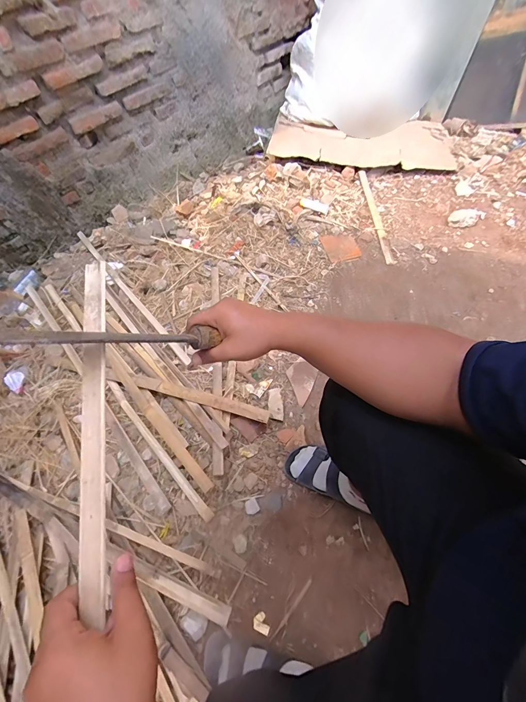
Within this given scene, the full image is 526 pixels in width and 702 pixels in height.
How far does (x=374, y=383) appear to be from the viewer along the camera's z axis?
389 mm

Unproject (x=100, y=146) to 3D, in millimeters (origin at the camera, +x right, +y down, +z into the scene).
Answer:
(-651, -818, 1295)

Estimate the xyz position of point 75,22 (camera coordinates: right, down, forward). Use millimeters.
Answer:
(-615, -1078, 1059)

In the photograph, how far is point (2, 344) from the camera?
1084mm

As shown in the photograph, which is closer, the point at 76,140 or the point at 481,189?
the point at 76,140

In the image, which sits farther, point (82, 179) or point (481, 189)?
point (481, 189)

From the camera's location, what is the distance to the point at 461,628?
14.16 inches

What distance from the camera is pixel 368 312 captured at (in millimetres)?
1084

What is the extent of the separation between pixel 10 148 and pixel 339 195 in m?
1.240

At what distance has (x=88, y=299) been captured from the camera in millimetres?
376

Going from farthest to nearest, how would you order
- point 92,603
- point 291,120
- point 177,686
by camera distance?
point 291,120, point 177,686, point 92,603

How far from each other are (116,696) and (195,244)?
1.235 m

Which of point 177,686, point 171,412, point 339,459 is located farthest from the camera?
point 171,412

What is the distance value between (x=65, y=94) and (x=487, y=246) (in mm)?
1626

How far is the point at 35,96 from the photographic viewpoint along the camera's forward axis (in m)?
1.088

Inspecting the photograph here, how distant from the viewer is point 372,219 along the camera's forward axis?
1333mm

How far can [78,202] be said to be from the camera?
1.315 m

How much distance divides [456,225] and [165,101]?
4.277ft

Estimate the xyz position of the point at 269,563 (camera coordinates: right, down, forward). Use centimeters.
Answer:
(1.5, 47.1, 71.6)

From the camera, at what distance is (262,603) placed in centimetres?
67.6

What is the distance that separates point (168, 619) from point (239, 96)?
200.8 centimetres

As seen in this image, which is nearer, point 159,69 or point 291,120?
point 159,69

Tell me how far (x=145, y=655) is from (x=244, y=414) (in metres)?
0.593
